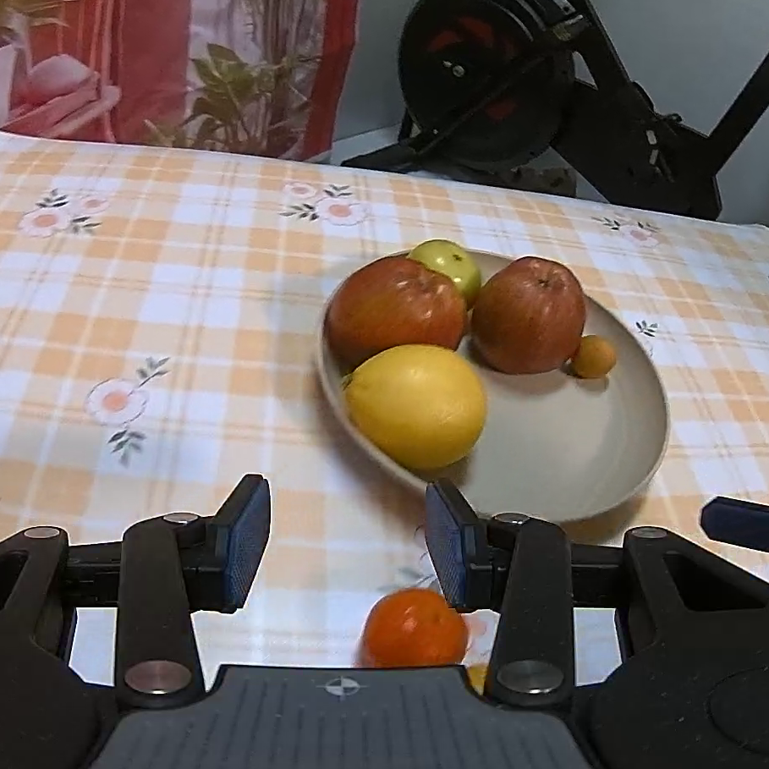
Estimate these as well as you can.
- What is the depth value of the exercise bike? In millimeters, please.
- It's 1197 mm away.
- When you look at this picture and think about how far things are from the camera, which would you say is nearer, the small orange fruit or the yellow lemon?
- Closer: the yellow lemon
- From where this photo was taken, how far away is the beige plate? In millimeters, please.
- That's 312 mm.
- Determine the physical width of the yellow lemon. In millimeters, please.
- roughly 55 mm
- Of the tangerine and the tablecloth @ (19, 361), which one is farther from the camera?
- The tablecloth is farther.
